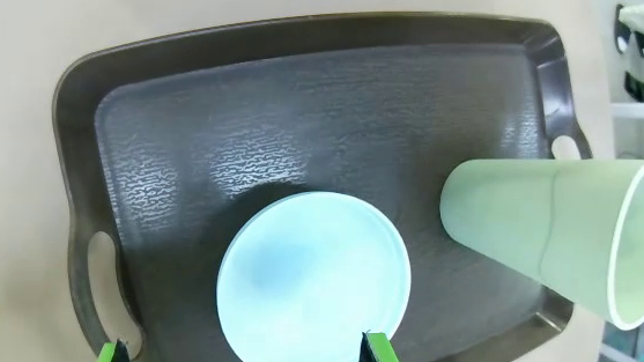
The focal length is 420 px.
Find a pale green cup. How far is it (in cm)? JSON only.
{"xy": [569, 222], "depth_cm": 16.9}
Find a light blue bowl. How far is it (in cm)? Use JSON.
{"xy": [315, 273], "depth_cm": 22.5}
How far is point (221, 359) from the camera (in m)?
0.282
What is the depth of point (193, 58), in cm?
23.2
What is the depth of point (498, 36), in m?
0.277
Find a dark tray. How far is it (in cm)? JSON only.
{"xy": [186, 130], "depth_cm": 24.8}
